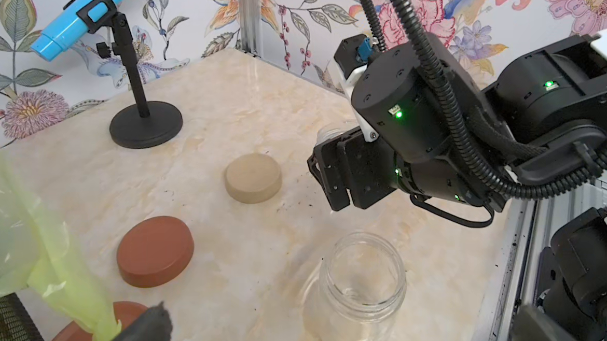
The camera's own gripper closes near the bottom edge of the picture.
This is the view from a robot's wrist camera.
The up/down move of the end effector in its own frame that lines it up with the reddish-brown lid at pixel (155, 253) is 22 cm down.
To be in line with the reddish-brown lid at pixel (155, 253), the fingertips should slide 22 cm to the left.
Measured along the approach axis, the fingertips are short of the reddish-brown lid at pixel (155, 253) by 24 cm.
